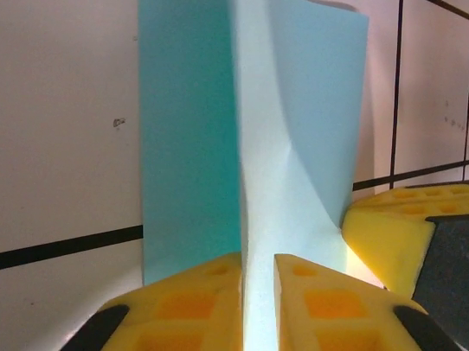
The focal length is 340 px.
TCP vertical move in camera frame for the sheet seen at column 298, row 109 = up
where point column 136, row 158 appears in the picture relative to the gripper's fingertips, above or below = above
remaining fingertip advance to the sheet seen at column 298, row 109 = 57 millimeters
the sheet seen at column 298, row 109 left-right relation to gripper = right
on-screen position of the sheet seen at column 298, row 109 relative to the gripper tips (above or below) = above
